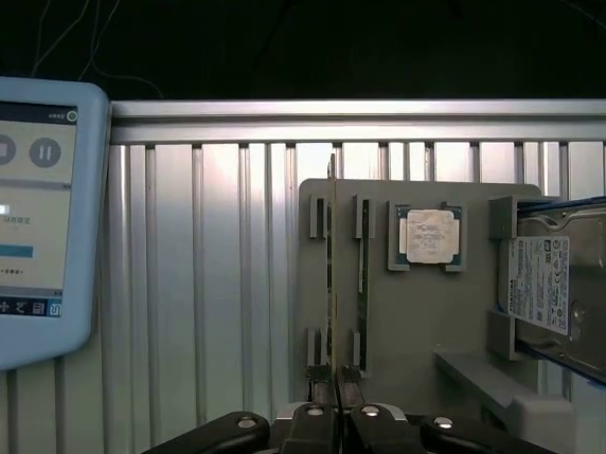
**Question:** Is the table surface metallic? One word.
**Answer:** Yes

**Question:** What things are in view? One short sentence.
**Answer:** There is a blue-framed touchscreen, a processor chip, a hard drive, a grey fixture and a black gripper on or above a ridged metal table.

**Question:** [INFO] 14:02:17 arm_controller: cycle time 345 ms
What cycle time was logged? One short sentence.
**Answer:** The logged cycle time was 345 ms.

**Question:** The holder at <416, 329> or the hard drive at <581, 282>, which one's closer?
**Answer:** the hard drive

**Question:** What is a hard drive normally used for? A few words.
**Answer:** Storing computer data

